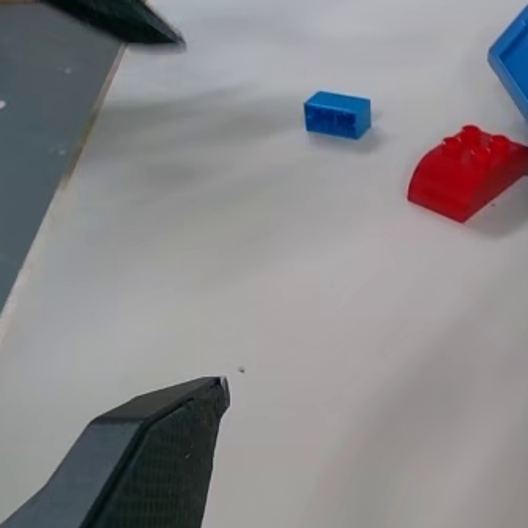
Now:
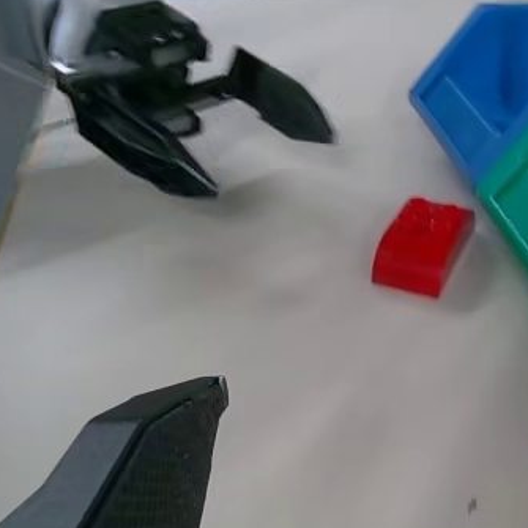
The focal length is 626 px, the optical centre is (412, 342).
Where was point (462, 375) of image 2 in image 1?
[525, 357]
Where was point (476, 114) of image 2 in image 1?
out of view
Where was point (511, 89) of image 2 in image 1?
out of view
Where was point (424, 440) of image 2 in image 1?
[479, 425]
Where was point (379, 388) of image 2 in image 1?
[434, 365]
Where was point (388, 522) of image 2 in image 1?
[432, 511]
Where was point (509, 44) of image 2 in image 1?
out of view
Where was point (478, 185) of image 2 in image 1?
out of view
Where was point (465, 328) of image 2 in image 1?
out of view
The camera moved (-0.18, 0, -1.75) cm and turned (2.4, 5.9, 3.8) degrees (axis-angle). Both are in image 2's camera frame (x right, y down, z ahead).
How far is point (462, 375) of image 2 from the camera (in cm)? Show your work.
Match in image 1: (525, 357)
Lens distortion: small
With the camera's turn undone = (525, 357) rotated by (-2.4, -5.9, -3.8) degrees = (461, 378)
Shift in y = 378 − 375 = 3 px, too small to triangulate
Depth ≈ 24.7 cm
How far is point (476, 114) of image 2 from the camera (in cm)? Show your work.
Match in image 1: out of view, so can't triangulate
Depth ≈ 32.1 cm
